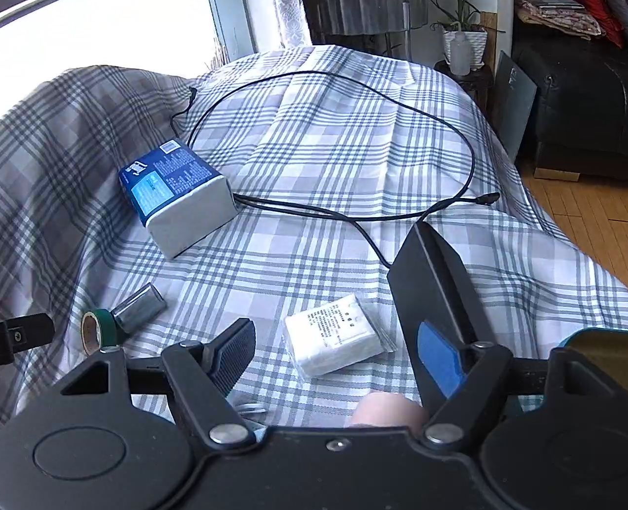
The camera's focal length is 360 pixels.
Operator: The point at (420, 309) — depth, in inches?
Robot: 9.7 inches.
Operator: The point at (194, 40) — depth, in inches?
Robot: 43.9 inches.
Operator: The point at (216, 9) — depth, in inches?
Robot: 43.8 inches.
